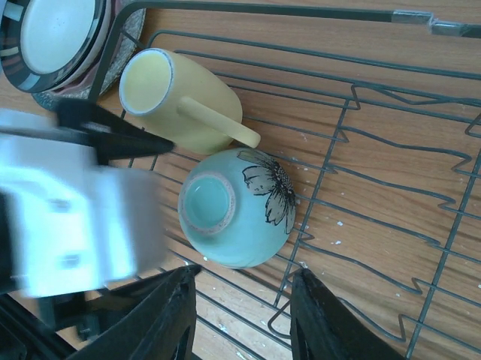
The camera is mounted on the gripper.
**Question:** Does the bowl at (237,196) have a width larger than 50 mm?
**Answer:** yep

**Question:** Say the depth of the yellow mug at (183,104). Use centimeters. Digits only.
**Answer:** 23.1

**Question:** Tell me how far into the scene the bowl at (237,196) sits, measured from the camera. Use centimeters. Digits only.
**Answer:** 24.0

